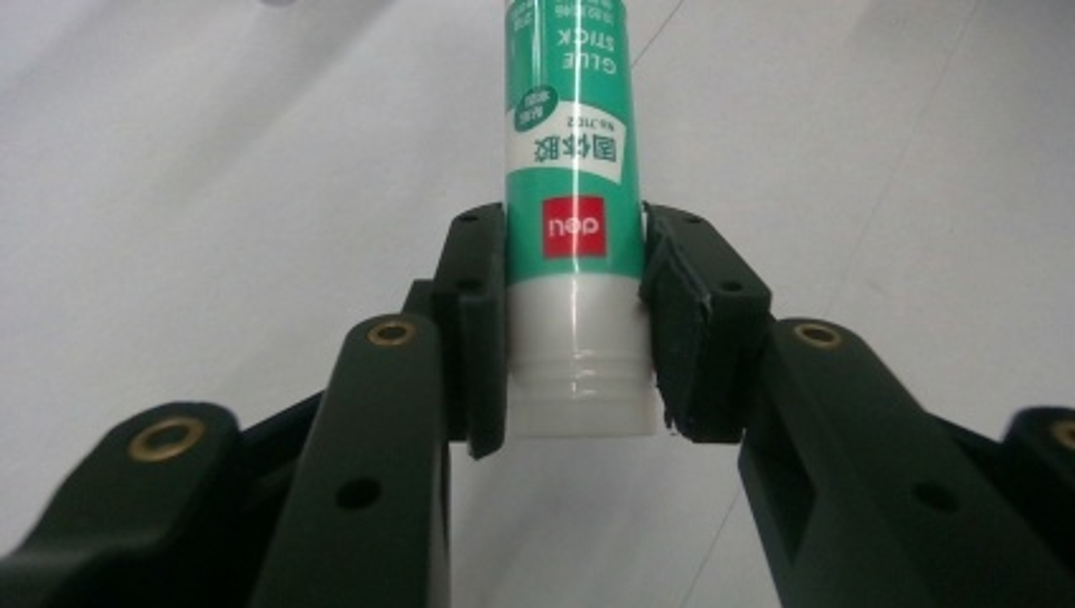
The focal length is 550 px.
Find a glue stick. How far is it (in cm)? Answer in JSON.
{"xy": [576, 312], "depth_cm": 7.8}
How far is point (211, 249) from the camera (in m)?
0.148
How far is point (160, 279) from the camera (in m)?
0.144
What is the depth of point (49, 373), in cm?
13.4
